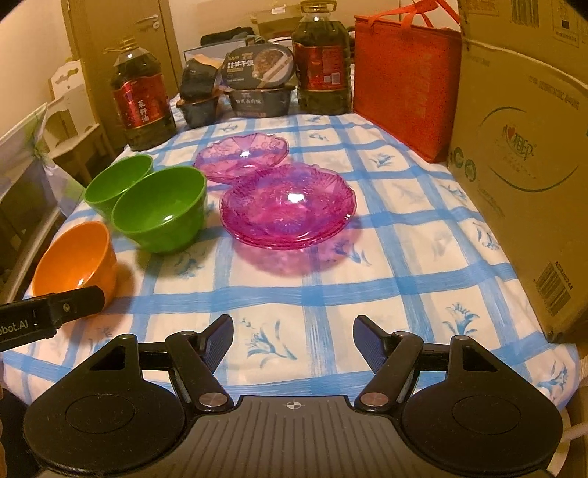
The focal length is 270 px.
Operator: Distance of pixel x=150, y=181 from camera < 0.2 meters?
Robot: No
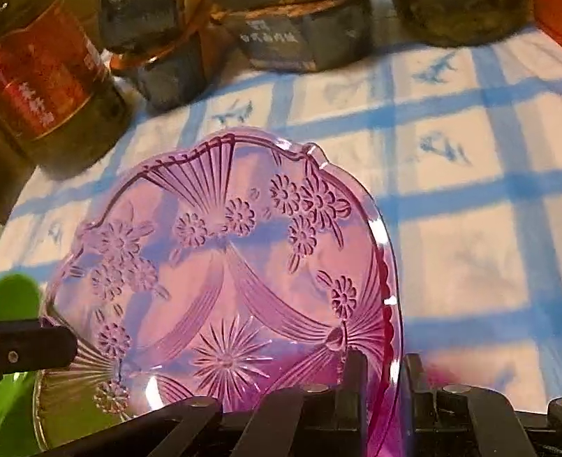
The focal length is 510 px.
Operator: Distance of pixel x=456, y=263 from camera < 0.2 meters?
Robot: No
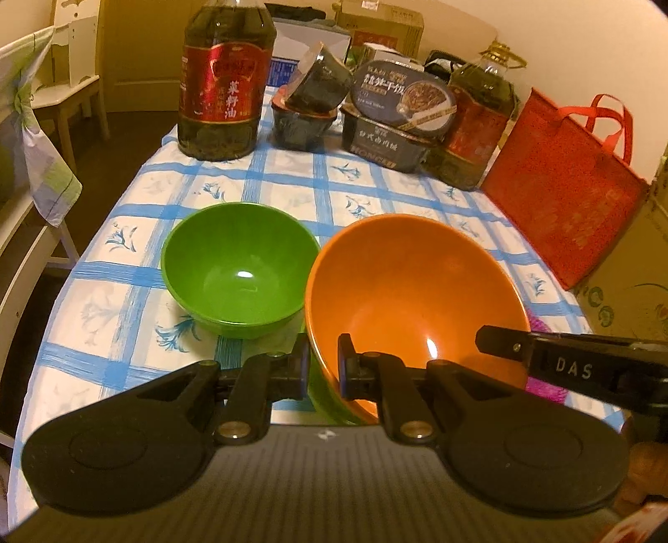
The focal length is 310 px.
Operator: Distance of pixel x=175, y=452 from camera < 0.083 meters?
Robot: Yes
